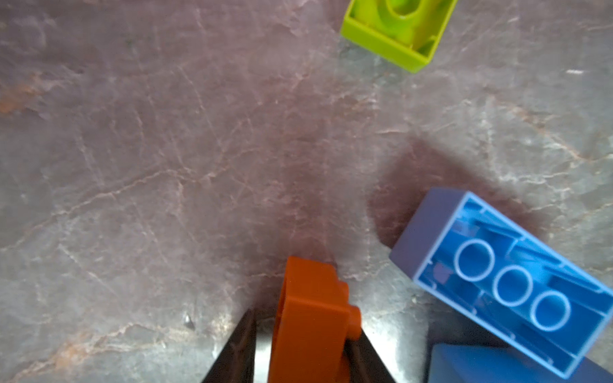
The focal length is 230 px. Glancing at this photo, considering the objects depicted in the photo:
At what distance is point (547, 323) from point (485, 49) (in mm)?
97

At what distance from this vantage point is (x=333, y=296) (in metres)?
0.073

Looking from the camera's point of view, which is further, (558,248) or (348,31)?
(558,248)

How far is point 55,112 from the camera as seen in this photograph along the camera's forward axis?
0.279 feet

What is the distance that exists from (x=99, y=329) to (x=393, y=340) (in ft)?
0.415

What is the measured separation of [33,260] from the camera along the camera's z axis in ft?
0.294

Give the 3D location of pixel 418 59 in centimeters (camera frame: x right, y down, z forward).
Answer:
(3.7, -4.2, 7.8)

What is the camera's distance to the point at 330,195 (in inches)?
3.72

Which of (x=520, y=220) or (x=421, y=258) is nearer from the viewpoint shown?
(x=421, y=258)

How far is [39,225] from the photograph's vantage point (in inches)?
3.48

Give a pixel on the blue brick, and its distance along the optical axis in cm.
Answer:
[502,281], 8.4 cm

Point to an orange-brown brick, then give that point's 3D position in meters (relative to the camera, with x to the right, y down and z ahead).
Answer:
(309, 324), at (0.001, 0.036, 0.067)

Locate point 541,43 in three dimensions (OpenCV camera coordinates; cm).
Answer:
(9.2, -5.5, 9.4)

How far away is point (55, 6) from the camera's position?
0.268 feet

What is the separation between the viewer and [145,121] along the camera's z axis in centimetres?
8.7

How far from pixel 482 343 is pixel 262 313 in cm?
9.9

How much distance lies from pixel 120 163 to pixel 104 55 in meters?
0.039

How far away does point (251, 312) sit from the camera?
90mm
